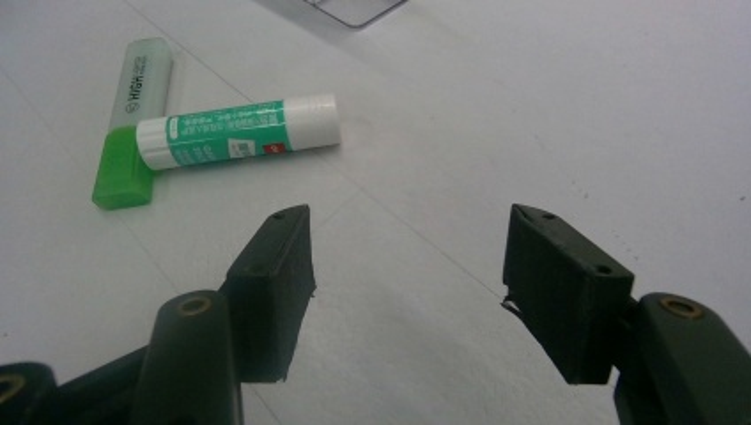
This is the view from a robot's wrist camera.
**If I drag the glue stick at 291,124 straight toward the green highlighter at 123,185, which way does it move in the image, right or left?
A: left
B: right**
A

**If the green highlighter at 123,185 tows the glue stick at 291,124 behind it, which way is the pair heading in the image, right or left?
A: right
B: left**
B

